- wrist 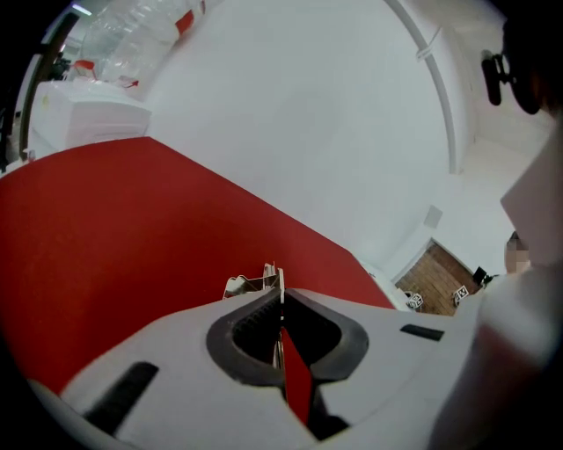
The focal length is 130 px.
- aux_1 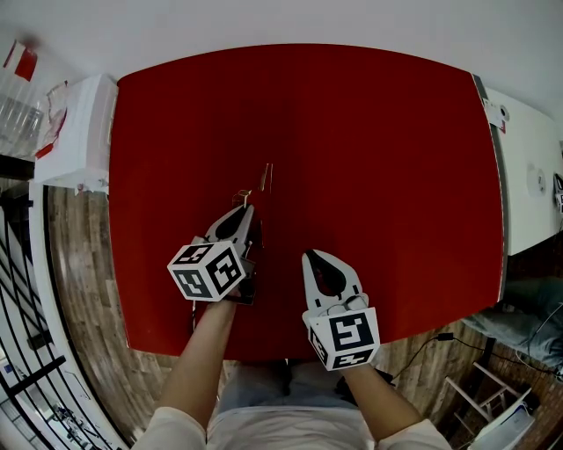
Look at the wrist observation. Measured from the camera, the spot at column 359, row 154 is 50.1cm away.
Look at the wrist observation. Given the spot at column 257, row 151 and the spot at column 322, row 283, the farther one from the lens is the spot at column 257, row 151.
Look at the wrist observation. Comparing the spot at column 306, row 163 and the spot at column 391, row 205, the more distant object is the spot at column 391, row 205.
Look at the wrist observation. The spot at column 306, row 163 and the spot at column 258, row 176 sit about 19.0cm from each other.
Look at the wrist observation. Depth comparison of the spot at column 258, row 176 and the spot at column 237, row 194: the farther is the spot at column 258, row 176.
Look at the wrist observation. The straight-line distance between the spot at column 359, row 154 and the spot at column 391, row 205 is 48.7cm.
